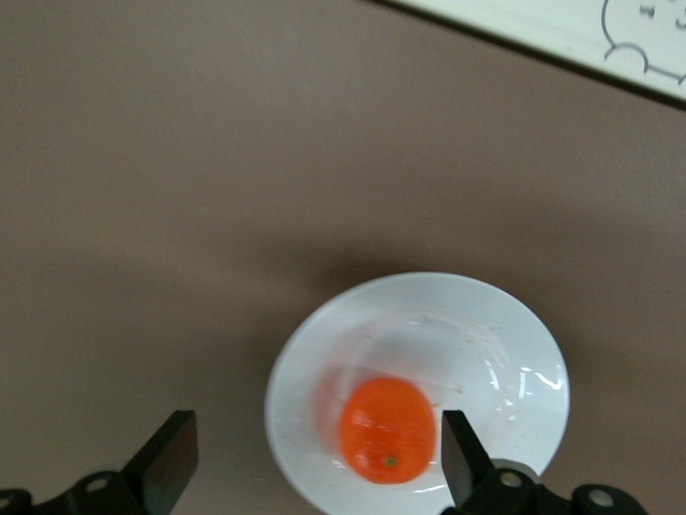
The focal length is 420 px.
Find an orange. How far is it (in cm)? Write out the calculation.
Pixel: (387, 426)
Edges: (387, 378), (387, 483)
Size in pixels = 483 - 378 = 105 px
Actual size: about 7.2 cm
Distance from the camera = focal length * actual size / size in pixels = 420 * 7.2 / 105 = 28.8 cm
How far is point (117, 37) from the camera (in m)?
0.27
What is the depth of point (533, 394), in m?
0.31
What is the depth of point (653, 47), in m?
0.27
